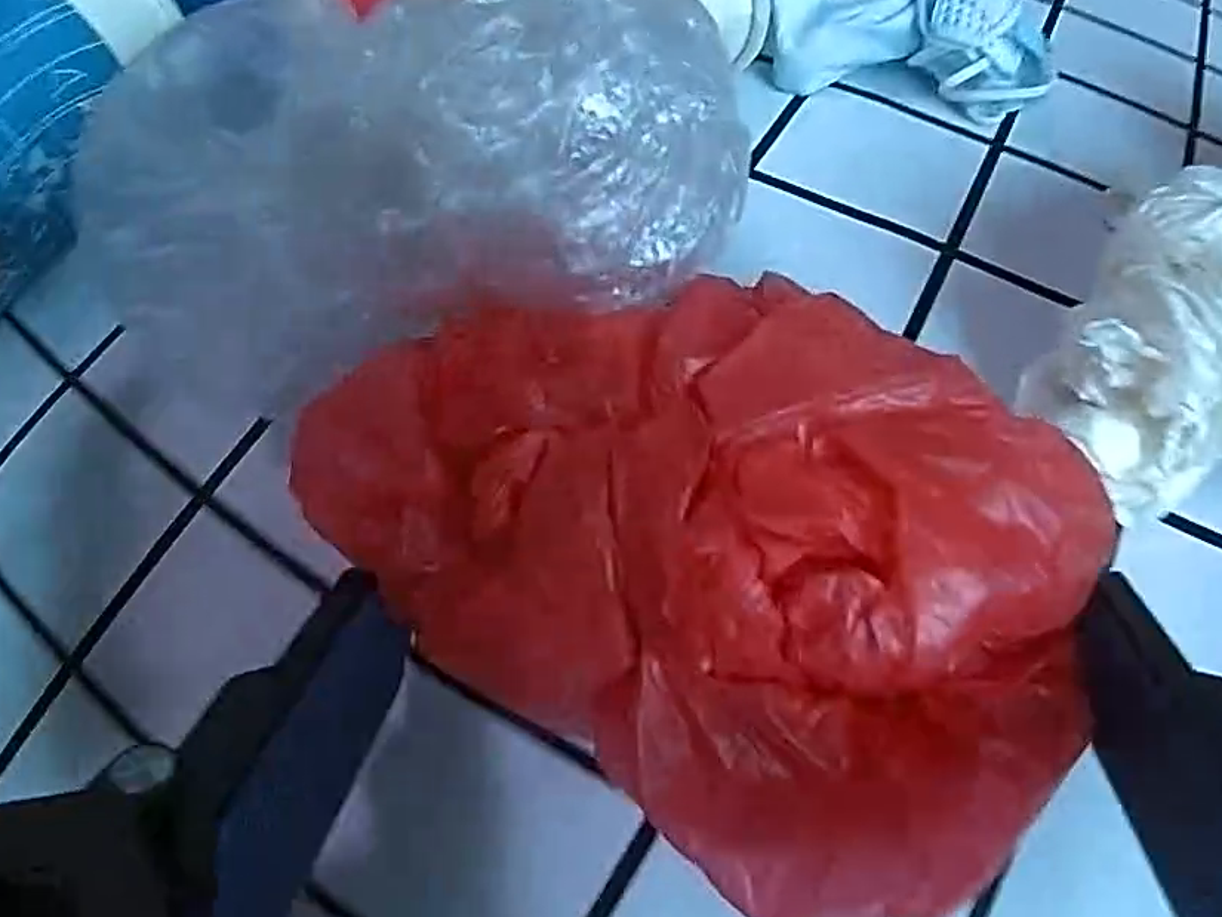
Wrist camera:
Before I do anything, I need to know how wide the red plastic bag is. Report lengths in centimetres. Round it.
Answer: roughly 6 cm
What depth would a depth sensor at the camera report for the red plastic bag in centimetres? Round it.
Answer: 9 cm from the camera.
